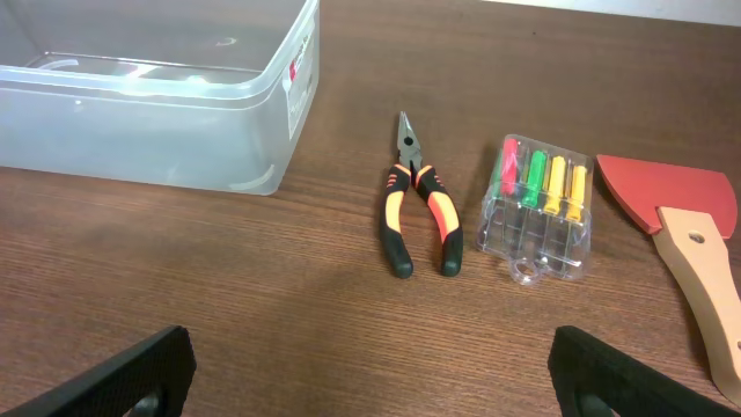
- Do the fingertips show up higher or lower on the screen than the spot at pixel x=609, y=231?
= lower
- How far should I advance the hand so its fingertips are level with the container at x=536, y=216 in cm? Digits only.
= 16.5
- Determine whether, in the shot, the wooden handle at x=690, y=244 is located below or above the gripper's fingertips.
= above
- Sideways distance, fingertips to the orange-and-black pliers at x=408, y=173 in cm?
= right: 2.9
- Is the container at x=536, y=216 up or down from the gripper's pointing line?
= down
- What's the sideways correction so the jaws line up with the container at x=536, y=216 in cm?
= right: 11.8
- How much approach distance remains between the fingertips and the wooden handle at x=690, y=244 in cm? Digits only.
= 14.4
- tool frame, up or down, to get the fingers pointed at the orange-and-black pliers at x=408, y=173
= down
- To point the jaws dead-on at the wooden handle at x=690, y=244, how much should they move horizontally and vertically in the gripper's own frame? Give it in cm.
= right: 21.4 and down: 5.5
